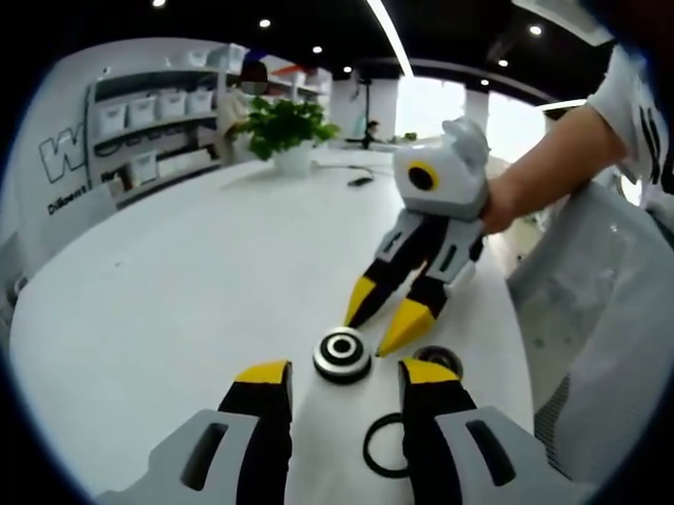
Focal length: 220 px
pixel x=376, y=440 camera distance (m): 0.11
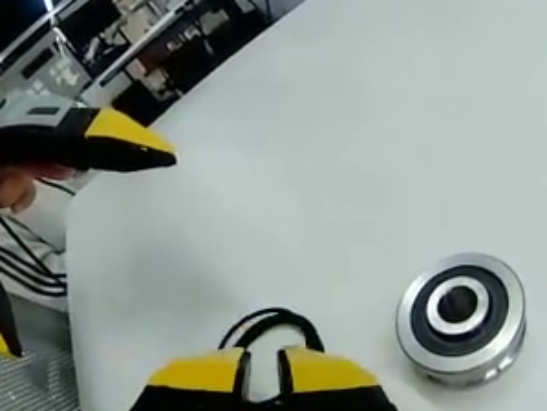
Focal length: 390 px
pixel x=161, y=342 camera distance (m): 0.20
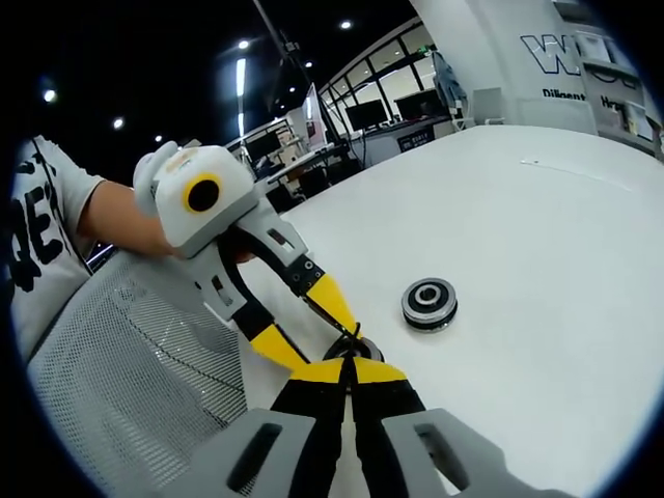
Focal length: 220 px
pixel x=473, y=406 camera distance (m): 0.09
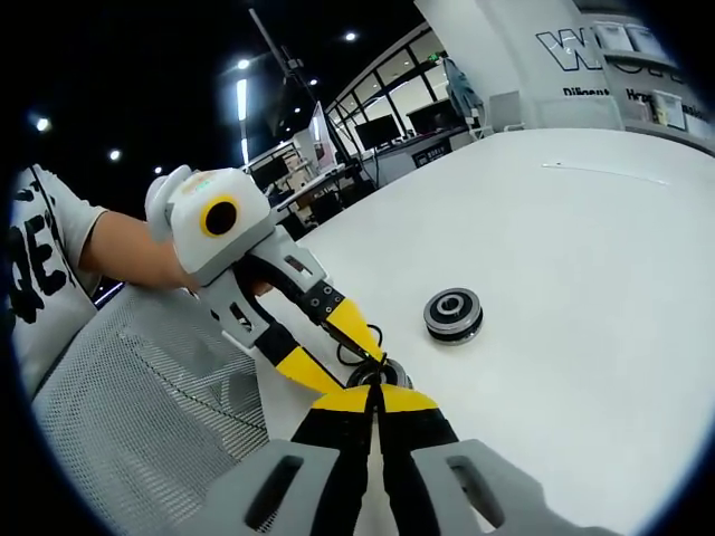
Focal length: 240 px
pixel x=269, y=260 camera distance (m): 0.16
